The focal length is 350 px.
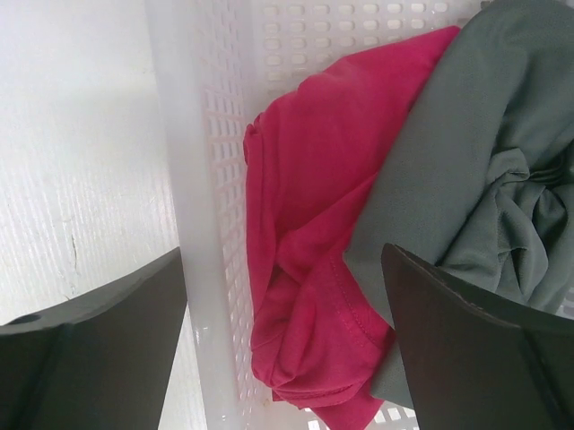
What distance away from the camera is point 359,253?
0.558ft

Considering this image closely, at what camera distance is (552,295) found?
0.21 meters

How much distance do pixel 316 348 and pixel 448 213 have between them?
0.10m

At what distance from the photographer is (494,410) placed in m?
0.07

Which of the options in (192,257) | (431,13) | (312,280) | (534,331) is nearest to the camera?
(534,331)

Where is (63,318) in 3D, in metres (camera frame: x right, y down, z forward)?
(-0.048, 0.021, 0.074)

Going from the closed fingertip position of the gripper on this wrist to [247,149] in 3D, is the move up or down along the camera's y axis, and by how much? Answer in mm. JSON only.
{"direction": "up", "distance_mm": 54}

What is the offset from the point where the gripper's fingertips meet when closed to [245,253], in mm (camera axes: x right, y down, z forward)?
(-20, -1, 28)

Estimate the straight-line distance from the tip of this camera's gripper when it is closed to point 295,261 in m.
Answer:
0.03

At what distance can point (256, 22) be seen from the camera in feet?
0.68

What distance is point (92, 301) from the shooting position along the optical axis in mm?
87

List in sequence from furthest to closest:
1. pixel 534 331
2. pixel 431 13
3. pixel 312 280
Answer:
1. pixel 431 13
2. pixel 312 280
3. pixel 534 331

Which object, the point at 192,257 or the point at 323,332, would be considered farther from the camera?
the point at 323,332

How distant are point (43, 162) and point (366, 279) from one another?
0.688 ft

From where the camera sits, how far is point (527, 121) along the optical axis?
0.19 metres

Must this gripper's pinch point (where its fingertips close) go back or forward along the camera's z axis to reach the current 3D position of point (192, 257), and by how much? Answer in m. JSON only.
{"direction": "back", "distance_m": 0.021}

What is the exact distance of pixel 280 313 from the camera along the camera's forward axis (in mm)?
182

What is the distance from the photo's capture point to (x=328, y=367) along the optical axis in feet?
0.59

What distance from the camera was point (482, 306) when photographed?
0.08 metres

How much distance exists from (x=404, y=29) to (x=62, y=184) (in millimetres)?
238

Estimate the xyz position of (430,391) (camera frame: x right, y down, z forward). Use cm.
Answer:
(4.1, 5.0, 10.1)

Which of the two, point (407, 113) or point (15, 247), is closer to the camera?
point (407, 113)

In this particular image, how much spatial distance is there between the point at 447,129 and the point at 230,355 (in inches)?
5.84

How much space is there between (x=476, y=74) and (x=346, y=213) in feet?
0.31

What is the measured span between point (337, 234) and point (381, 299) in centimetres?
3.9

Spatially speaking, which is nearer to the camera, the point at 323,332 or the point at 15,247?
the point at 323,332

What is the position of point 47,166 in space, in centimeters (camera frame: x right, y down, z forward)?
(-15.3, -3.4, 22.0)
